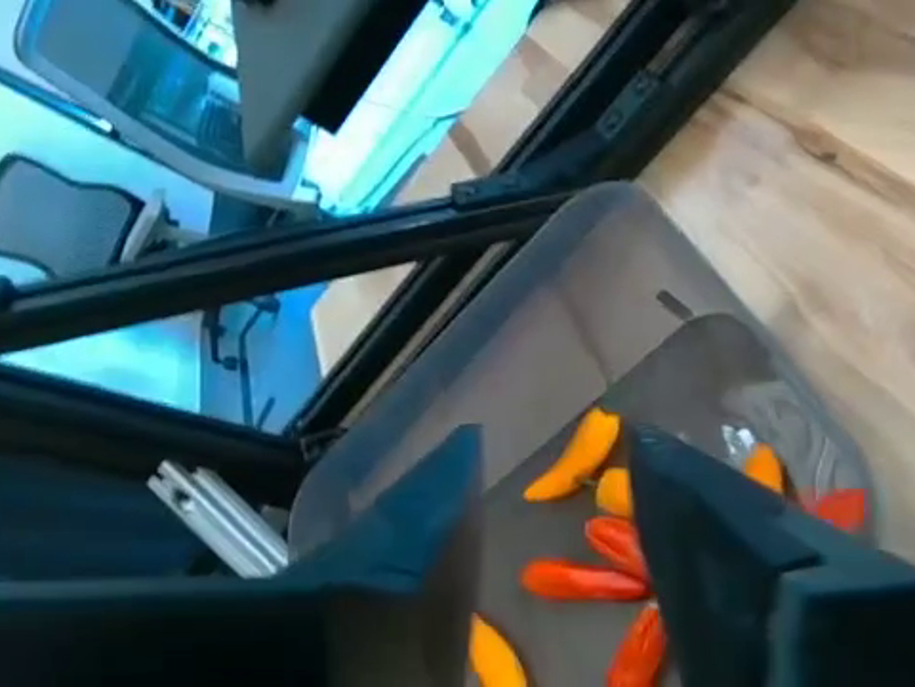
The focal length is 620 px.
Along the tool axis, the grey basket at <527, 340> sits beyond the tool tip by 19.0 cm.
